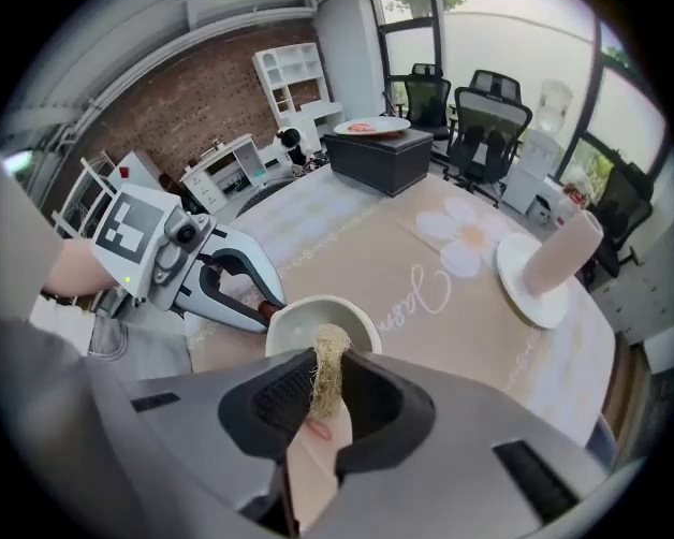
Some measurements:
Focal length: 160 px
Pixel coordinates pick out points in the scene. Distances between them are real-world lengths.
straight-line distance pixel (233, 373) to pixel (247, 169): 295.4 centimeters
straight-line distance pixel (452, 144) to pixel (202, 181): 313.0 centimeters
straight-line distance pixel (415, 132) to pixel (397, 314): 33.1 centimeters
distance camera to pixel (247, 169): 211.0 centimeters
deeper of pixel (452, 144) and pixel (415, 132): pixel (452, 144)
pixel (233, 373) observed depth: 5.8 centimeters
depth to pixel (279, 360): 8.4 centimeters
